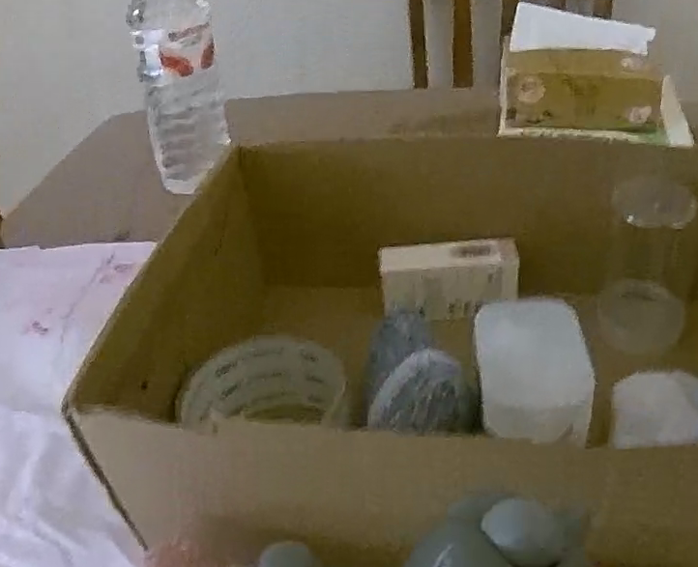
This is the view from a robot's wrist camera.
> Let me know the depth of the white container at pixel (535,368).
Around 27.0 cm.
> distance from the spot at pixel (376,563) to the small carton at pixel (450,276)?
They're about 18.3 cm apart.
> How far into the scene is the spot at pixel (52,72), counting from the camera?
That's 153.3 cm.
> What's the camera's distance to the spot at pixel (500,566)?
It's 12.0 cm away.
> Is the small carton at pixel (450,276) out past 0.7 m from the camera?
No.
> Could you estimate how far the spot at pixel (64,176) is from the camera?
Its depth is about 70.0 cm.
